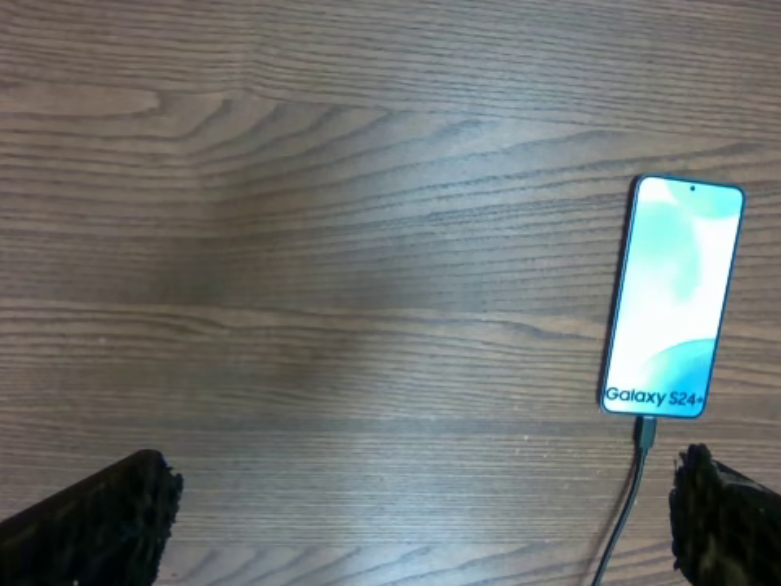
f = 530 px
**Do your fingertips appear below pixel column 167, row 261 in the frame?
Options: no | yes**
yes

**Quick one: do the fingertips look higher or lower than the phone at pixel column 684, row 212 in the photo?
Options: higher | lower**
lower

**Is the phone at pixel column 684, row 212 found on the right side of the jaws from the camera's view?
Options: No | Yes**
Yes

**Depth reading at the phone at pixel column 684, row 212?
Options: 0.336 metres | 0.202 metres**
0.336 metres

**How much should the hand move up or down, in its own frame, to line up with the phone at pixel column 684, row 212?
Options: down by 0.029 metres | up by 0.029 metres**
down by 0.029 metres

